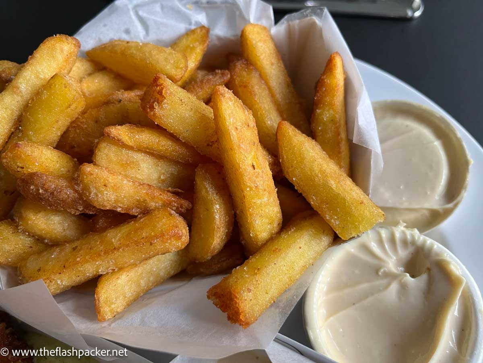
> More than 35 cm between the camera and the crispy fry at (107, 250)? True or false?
False
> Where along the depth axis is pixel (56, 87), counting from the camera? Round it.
27 cm
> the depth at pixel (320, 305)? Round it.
28 cm
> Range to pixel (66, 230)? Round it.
27 cm
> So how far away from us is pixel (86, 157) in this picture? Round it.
29 cm
